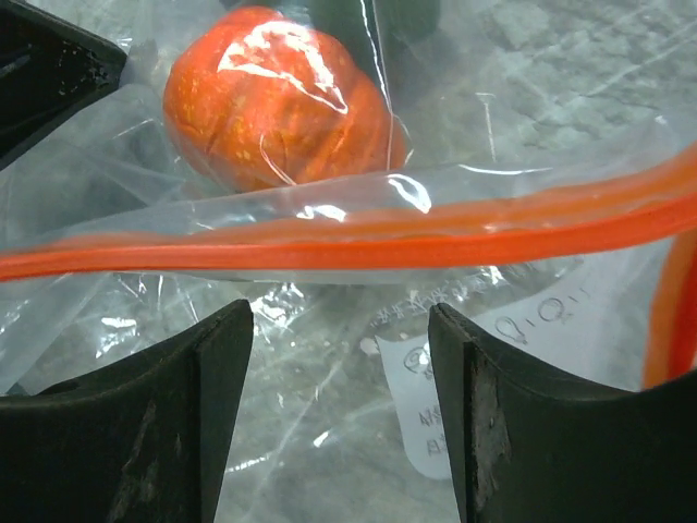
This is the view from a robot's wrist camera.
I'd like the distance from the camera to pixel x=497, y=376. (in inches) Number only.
3.2
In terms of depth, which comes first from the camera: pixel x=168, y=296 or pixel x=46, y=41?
pixel x=46, y=41
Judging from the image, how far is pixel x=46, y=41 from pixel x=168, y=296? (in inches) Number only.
4.2
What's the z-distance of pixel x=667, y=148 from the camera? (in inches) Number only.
6.4
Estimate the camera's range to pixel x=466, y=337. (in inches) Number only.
4.2
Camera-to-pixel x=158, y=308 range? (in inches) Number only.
7.8
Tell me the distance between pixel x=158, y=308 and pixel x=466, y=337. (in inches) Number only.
6.0
